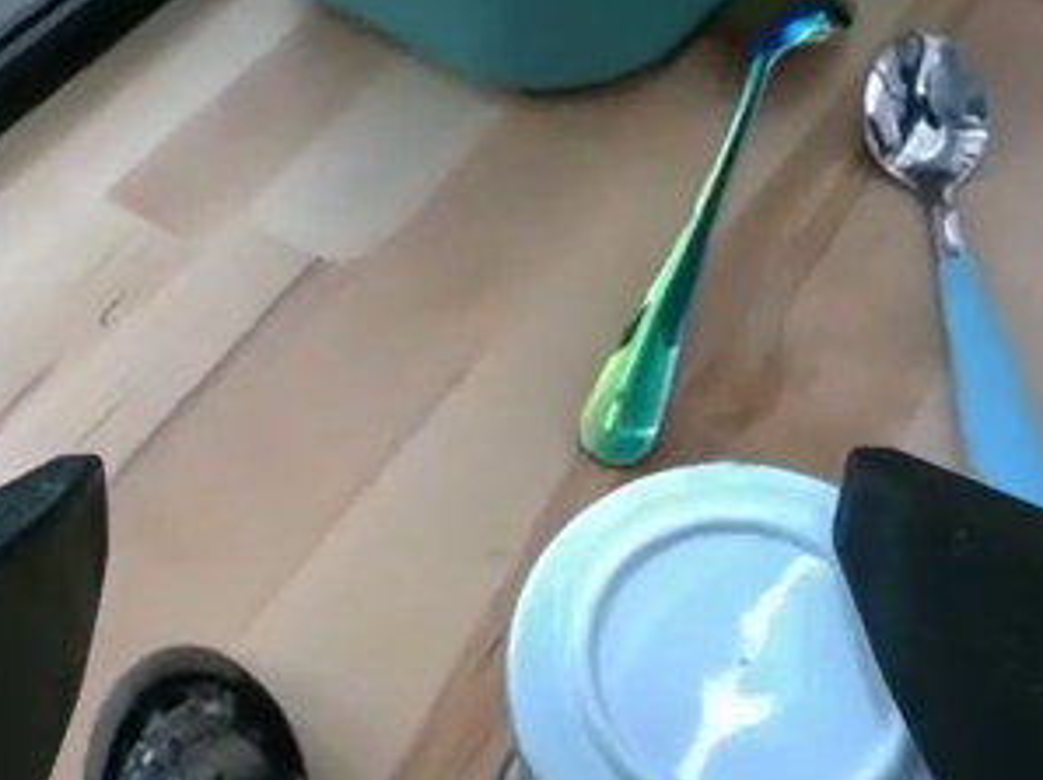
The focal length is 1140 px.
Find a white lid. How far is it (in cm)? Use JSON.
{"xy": [712, 746], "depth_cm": 10.1}
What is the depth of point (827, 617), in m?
0.107
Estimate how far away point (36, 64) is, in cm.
36.6
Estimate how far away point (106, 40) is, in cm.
37.7
